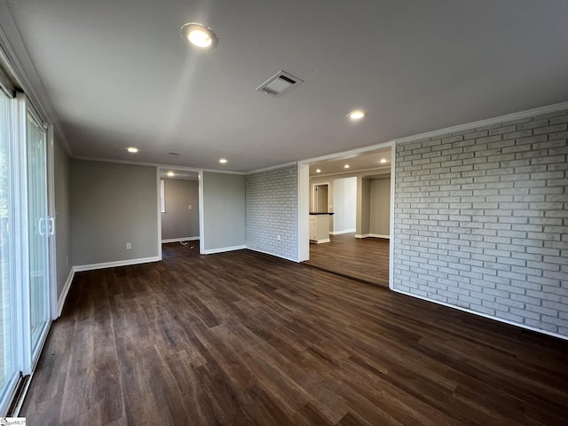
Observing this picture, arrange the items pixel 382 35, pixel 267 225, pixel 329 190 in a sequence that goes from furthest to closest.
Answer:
pixel 329 190 → pixel 267 225 → pixel 382 35

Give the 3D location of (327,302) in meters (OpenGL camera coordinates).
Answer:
(0.60, -1.22, -3.18)

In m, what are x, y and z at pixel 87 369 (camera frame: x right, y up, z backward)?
(-1.61, -1.28, -1.89)

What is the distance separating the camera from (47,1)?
1.08m

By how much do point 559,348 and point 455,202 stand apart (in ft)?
5.39

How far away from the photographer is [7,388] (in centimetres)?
154

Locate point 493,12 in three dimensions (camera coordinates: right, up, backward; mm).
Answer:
(1049, 1001, -1157)

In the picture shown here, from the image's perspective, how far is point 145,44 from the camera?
140 cm

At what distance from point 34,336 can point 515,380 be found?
4064 mm

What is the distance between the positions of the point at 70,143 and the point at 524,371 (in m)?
6.09

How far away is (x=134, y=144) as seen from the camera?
3721mm

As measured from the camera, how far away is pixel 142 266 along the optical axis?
200 inches

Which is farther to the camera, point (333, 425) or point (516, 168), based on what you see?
point (516, 168)

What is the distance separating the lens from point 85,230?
4734 millimetres

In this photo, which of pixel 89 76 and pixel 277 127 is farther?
pixel 277 127

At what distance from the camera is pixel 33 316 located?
211 centimetres

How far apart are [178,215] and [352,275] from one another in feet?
21.2

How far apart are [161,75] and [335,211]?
29.9ft

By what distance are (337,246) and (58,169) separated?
655cm

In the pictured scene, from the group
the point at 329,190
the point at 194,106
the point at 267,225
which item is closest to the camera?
the point at 194,106

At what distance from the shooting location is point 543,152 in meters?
2.36

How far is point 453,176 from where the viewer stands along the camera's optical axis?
2.95 m

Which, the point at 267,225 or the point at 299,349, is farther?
the point at 267,225
